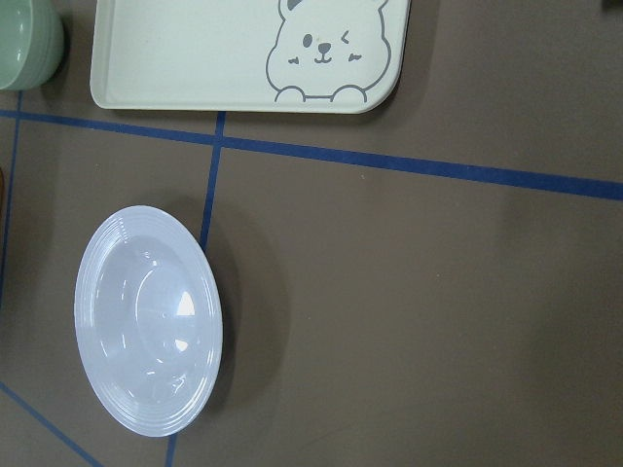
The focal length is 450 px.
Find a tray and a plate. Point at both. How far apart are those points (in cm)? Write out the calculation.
Tray: pixel (194, 49), depth ≈ 43.9 cm
Plate: pixel (146, 321), depth ≈ 47.0 cm
Gap across the image ≈ 27.9 cm
Depth gap = 47.0 − 43.9 = 3.1 cm
Distance = √(gap across the image² + depth gap²) = √(27.9² + 3.1²) = 28.1 cm
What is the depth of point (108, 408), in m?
0.462
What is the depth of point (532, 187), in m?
0.280
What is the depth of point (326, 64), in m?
0.358
